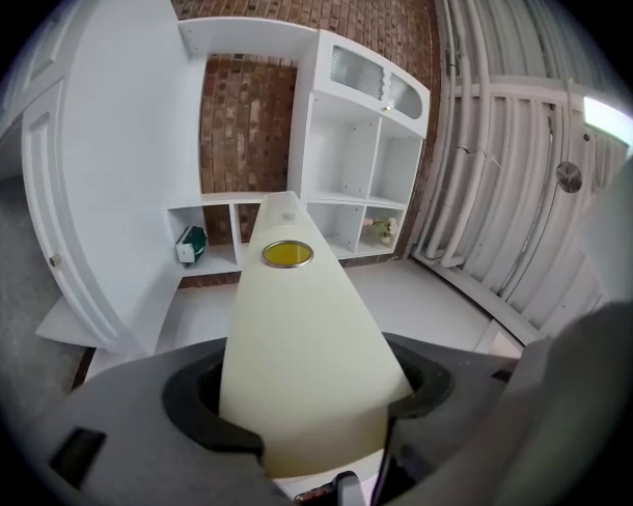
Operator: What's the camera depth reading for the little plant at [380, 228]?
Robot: 93.4 centimeters
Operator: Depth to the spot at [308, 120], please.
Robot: 49.6 centimeters
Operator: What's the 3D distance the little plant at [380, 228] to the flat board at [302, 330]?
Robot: 96.6 centimeters
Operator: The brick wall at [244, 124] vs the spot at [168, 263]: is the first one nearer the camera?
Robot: No
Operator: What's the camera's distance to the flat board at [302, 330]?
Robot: 7.8 centimeters
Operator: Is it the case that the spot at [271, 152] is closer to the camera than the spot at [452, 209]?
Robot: Yes
